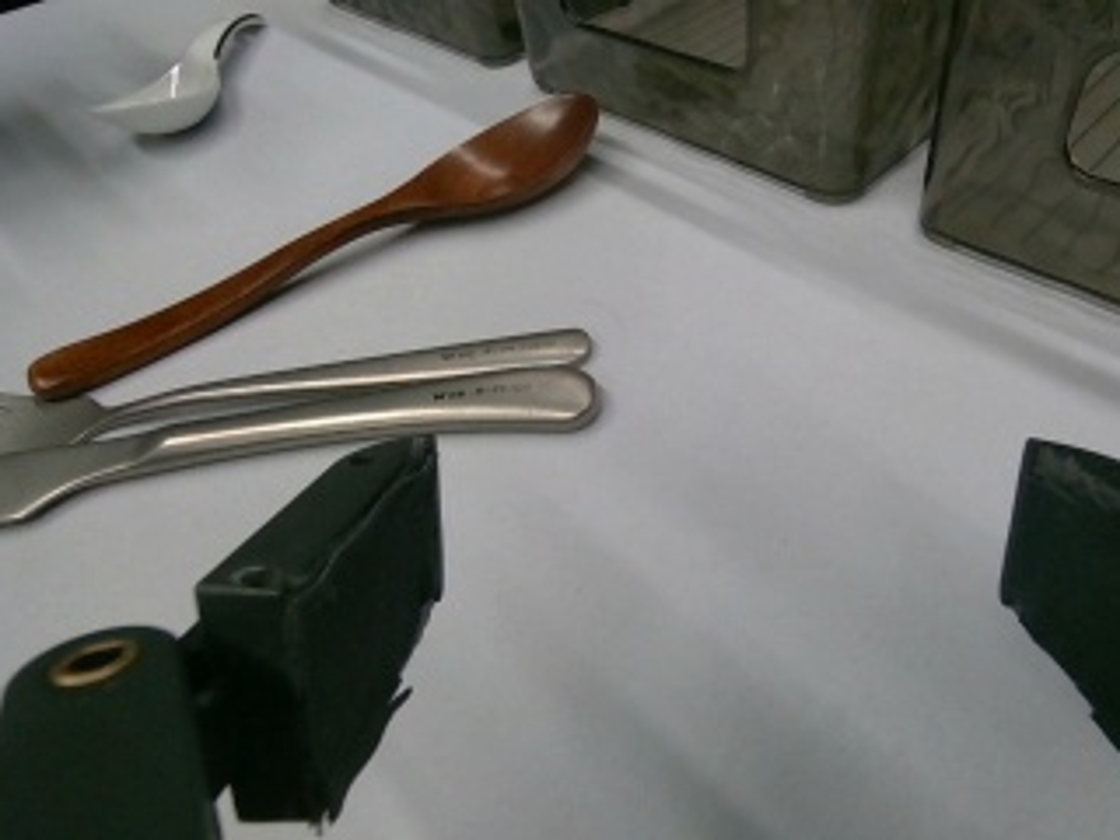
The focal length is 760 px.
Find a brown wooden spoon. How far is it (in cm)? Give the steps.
Pixel: (309, 239)
Edge pixels: (43, 398), (597, 121)
Apparent size = √((597 − 43)² + (398 − 121)²) = 619 px
True size ≈ 17.7 cm
Depth = focal length × true size ÷ apparent size = 760 × 17.7 ÷ 619 = 21.7 cm
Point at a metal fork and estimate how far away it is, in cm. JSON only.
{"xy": [309, 372], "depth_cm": 19.9}
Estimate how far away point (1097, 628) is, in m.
0.080
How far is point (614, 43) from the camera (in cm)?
24.9
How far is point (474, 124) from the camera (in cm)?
28.7
